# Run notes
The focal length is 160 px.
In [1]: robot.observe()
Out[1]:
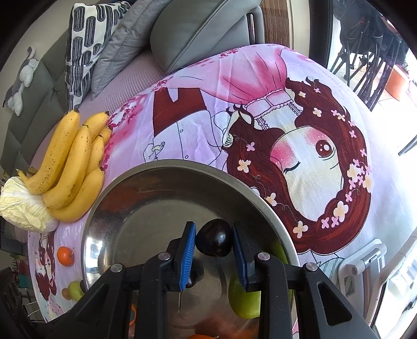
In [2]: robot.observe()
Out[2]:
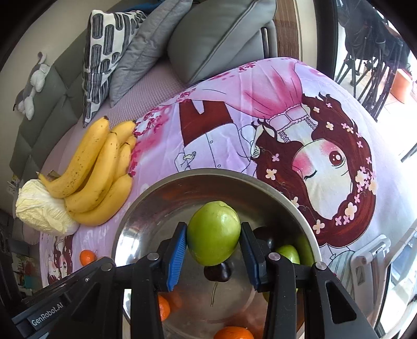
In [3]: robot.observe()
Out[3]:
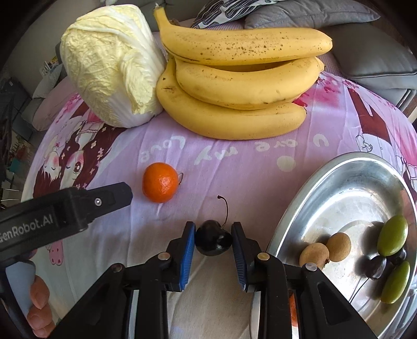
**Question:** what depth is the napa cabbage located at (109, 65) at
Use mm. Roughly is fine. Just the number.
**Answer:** 87

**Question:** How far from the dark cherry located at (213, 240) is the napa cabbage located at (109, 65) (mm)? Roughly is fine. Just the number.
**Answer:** 167

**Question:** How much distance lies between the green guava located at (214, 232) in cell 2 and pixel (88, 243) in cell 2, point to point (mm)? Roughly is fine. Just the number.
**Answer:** 288

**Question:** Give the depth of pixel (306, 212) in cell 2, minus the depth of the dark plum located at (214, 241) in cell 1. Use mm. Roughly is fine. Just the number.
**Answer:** 34

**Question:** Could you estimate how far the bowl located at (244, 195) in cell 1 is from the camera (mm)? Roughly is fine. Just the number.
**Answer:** 113

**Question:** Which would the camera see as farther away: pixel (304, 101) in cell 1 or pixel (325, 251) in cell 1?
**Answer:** pixel (304, 101) in cell 1

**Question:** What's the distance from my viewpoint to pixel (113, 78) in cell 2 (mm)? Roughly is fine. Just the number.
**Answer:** 338

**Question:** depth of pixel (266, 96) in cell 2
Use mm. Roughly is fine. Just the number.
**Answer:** 212

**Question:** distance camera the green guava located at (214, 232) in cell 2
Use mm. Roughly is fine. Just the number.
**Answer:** 100

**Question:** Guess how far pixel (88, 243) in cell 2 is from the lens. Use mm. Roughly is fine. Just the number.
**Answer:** 231

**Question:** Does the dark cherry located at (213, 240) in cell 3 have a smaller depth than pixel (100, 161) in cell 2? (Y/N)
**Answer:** Y

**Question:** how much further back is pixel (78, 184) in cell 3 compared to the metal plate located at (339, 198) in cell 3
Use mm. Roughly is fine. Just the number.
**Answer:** 66

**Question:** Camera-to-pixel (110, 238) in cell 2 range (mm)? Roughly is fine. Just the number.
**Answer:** 218

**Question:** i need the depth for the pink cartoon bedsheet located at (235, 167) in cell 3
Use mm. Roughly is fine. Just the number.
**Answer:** 153

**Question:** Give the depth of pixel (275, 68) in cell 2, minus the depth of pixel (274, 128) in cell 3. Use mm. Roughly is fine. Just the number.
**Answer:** 85

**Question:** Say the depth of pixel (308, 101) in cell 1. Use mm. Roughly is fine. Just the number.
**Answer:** 147

